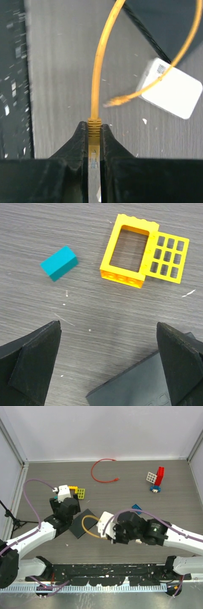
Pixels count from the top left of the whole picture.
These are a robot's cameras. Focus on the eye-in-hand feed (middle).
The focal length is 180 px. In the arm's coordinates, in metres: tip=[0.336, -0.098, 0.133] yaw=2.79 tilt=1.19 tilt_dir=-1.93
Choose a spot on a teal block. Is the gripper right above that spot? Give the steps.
Teal block: pixel (58, 263)
Spot straight below the gripper: (108, 343)
Offset right in the picture ≈ -0.072 m
Offset up in the picture ≈ 0.112 m
Picture right, in the arm's axes = (cos(yaw), sin(yaw)) = (cos(2.79), sin(2.79)) = (-0.939, 0.344)
Picture up, in the arm's axes = (-sin(yaw), cos(yaw)) = (-0.344, -0.939)
Move = offset right × picture right + offset up × picture up = -0.072 × (-0.939, 0.344) + 0.112 × (-0.344, -0.939) = (0.029, -0.130) m
New position = tip + move = (0.336, -0.098) + (0.029, -0.130) = (0.365, -0.228) m
Length of the move = √(0.029² + (-0.130)²) = 0.133 m
Lined up (within 0.02 m)? 0.133 ≥ 0.02, so no
